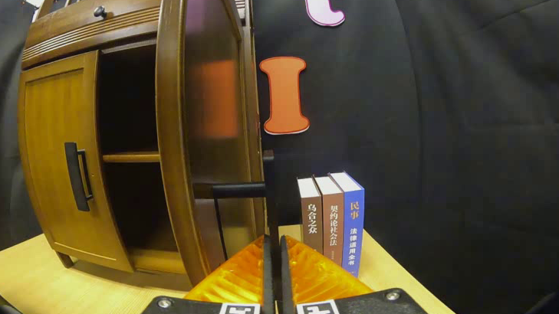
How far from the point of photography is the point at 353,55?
856mm

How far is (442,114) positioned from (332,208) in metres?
0.656

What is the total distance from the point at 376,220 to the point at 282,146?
0.542 m

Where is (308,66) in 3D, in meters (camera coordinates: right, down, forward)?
(0.116, -0.389, 0.869)

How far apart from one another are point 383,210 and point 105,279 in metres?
1.038

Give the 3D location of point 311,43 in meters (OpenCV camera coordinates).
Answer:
(0.132, -0.495, 0.850)

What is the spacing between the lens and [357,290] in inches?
3.15

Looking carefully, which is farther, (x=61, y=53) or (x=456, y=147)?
(x=456, y=147)

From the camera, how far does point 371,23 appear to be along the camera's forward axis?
0.824m

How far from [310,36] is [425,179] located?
813 millimetres

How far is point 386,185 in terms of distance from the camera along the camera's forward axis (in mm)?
942

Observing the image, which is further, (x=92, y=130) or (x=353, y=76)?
(x=353, y=76)

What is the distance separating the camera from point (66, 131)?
0.347m

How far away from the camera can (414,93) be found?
0.866 metres

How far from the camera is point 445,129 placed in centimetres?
76.2

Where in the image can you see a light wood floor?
[79, 301]

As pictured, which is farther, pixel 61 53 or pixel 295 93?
pixel 295 93

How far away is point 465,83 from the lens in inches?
24.33
